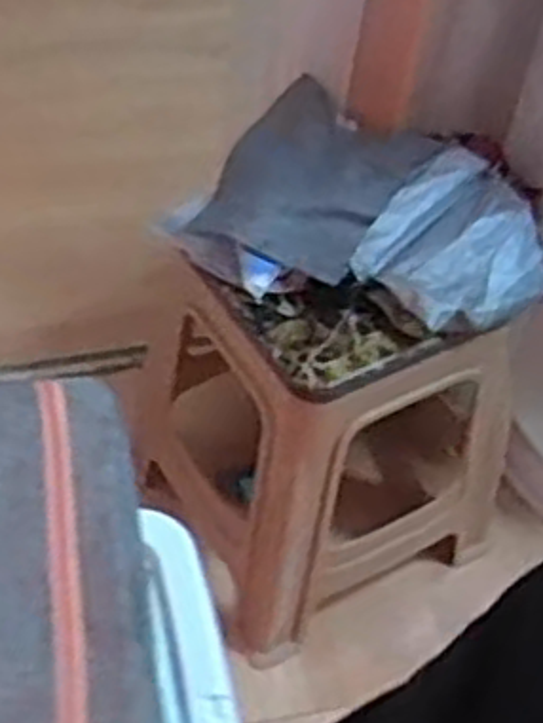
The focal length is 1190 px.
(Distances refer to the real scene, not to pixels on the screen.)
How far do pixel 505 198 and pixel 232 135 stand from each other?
874 millimetres

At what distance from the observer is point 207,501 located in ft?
4.858

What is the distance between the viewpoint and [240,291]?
1.236 meters

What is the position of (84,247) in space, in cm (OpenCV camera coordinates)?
(-30.6, -18.6, 192.9)

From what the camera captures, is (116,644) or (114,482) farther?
(114,482)

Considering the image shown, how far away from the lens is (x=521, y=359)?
4.750ft

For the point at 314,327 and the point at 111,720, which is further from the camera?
the point at 314,327

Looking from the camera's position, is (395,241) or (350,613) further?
(350,613)

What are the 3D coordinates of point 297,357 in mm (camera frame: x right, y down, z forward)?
(25, -4, 1204)

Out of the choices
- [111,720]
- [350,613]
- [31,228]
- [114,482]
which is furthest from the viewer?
[31,228]

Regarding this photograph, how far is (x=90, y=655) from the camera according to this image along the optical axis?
26.82 inches

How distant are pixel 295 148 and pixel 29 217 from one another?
3.068 feet

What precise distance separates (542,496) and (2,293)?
2.960 feet

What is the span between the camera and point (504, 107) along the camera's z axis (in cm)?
142.1

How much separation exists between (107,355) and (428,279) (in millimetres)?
696

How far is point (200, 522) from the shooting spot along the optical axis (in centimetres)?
145.5

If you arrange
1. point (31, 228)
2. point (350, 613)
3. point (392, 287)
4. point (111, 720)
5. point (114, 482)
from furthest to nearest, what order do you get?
point (31, 228), point (350, 613), point (392, 287), point (114, 482), point (111, 720)

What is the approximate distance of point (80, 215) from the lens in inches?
81.00

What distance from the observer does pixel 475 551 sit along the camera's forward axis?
154.9 centimetres

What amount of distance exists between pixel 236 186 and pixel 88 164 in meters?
0.950

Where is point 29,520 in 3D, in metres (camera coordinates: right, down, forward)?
(-0.155, 0.102, 0.750)

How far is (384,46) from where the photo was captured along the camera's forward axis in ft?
4.928

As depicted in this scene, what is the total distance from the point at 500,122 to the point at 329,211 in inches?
13.04
